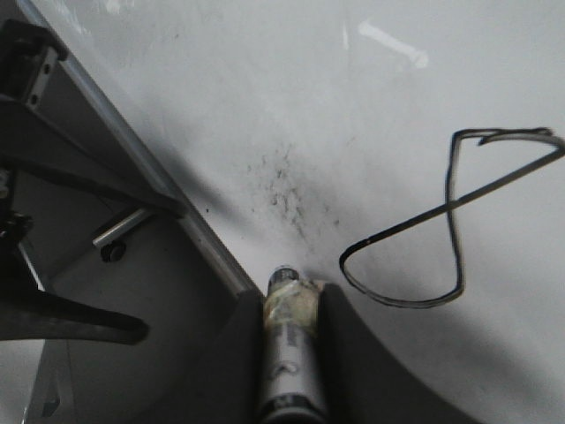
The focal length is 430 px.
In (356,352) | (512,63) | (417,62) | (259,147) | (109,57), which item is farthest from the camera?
(109,57)

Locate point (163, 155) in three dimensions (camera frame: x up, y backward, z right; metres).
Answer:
(0.036, -0.327, -0.092)

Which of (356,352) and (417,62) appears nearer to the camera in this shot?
(356,352)

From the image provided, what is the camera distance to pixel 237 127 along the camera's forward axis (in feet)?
0.86

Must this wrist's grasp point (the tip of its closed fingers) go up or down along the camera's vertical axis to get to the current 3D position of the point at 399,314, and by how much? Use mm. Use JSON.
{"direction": "down", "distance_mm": 21}

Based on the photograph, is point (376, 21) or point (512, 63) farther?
point (376, 21)

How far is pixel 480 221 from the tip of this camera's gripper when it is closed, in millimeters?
97

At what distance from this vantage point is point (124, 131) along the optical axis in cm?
36.2

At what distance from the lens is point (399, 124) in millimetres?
190

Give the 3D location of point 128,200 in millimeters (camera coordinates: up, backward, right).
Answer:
(1, -161, -59)

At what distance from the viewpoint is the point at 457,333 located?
185mm

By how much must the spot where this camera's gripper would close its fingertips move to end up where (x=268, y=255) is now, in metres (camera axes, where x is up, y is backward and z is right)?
(0.000, -0.141, -0.011)

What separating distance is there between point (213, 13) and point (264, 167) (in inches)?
4.06

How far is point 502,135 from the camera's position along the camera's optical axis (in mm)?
163

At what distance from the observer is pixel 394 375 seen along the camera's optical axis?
73mm

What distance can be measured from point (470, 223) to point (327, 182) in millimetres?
72

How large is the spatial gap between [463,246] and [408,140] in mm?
50

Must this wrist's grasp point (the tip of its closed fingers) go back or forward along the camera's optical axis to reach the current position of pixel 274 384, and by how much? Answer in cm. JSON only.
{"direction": "back", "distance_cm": 4.0}

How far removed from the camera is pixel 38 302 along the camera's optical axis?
0.15 meters

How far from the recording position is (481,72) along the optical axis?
165 mm

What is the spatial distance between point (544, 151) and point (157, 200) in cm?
14.2

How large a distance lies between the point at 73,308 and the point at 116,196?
4.3 cm

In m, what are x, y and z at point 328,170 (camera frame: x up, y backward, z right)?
(0.016, -0.219, 0.022)

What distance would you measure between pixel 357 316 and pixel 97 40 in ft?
1.23

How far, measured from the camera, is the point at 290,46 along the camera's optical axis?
8.93 inches

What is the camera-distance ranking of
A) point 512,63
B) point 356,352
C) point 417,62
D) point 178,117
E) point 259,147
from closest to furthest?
point 356,352 < point 512,63 < point 417,62 < point 259,147 < point 178,117
